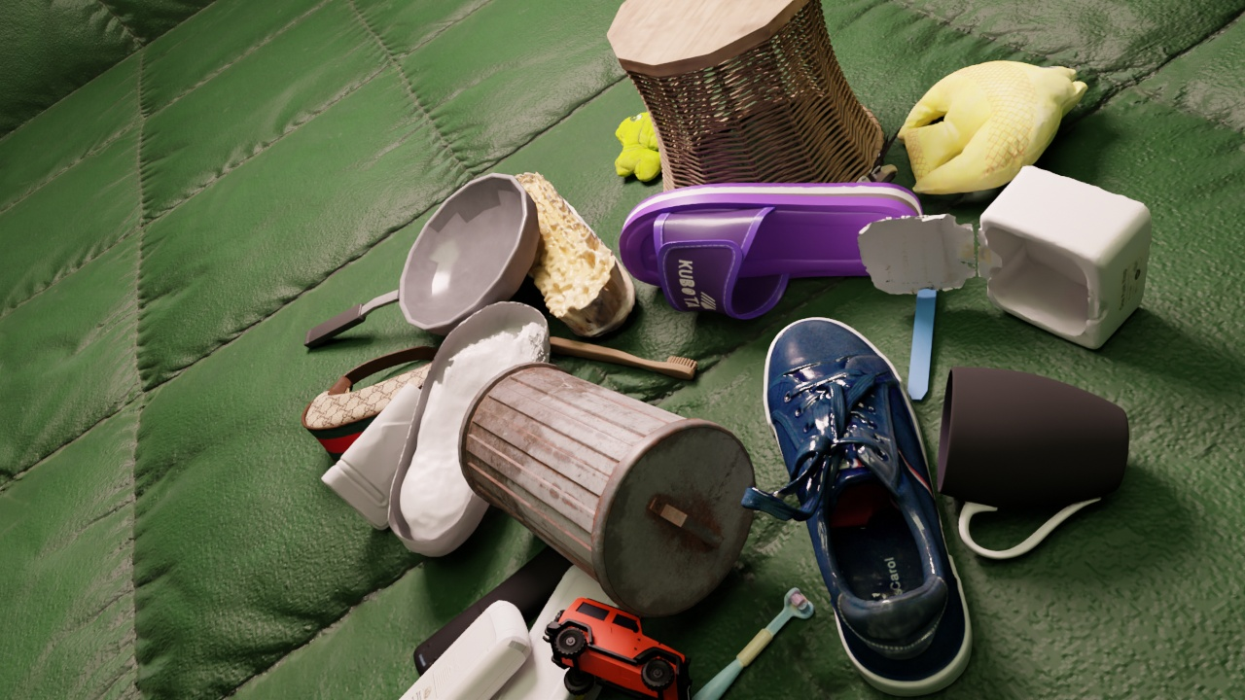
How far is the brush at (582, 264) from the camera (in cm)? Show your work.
Opposite edges: (515, 176), (621, 325)
Real size across the line of sight: about 18.7 cm
Apparent size = sqrt((621 - 515)^2 + (325 - 176)^2) = 183 px
Focal length: about 890 px
Depth = focal length * real size / apparent size = 890 * 18.7 / 183 = 90.9 cm
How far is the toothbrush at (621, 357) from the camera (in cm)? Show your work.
Opposite edges: (549, 342), (696, 370)
Real size across the line of sight: about 13.5 cm
Apparent size = sqrt((696 - 549)^2 + (370 - 342)^2) = 150 px
Depth = focal length * real size / apparent size = 890 * 13.5 / 150 = 80.1 cm
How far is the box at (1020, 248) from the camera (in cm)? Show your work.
Opposite edges: (862, 228), (1139, 304)
Real size across the line of sight: about 20.7 cm
Apparent size = sqrt((1139 - 862)^2 + (304 - 228)^2) = 287 px
Depth = focal length * real size / apparent size = 890 * 20.7 / 287 = 64.2 cm
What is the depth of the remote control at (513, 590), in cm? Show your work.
Opposite edges: (420, 675), (568, 561)
Real size across the line of sight: about 14.2 cm
Apparent size = sqrt((568 - 420)^2 + (675 - 561)^2) = 187 px
Depth = focal length * real size / apparent size = 890 * 14.2 / 187 = 67.6 cm
